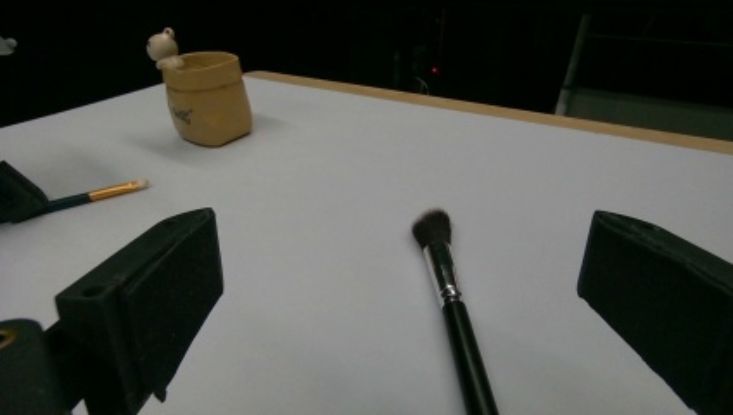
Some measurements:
What's the distance from my viewpoint to the cup at <206, 95>?
A: 22 centimeters B: 35 centimeters
B
Which one is deeper in the image, the spot at pixel <730, 260> or the spot at pixel <533, 184>?
A: the spot at pixel <533, 184> B: the spot at pixel <730, 260>
A
depth of the spot at pixel <118, 113>
A: 48 centimeters B: 12 centimeters C: 24 centimeters
A
Would the spot at pixel <203, 161> be farther from the viewpoint than the spot at pixel <460, 263>?
A: Yes B: No
A
Find the depth of the spot at pixel <711, 118>.
A: 217 centimeters B: 133 centimeters
B
How far away from the viewer does the spot at pixel <464, 194> sit?
A: 28 centimeters B: 68 centimeters C: 44 centimeters
A
Between the spot at pixel <533, 184> and the cup at <206, 95>, how far is it?
A: 30 centimeters B: 16 centimeters
A
